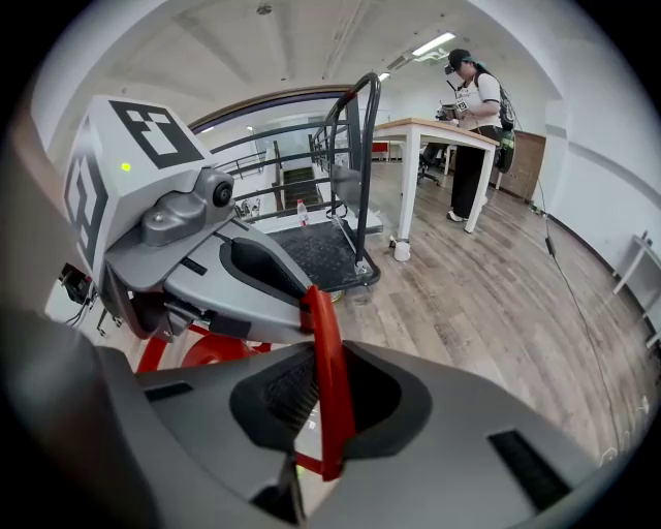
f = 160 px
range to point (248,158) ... 525.9 cm.
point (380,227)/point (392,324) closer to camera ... Point (392,324).
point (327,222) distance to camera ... 104.5 cm.
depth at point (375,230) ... 117.8 cm.
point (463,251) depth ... 92.3 cm.
